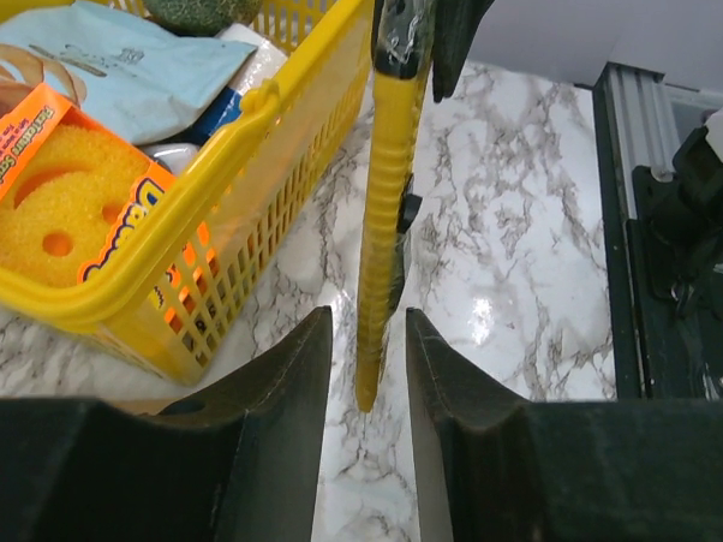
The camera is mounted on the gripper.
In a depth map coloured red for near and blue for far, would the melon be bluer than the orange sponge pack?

Yes.

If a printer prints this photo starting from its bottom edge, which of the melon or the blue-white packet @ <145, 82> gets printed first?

The blue-white packet.

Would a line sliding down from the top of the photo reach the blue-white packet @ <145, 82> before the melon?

No.

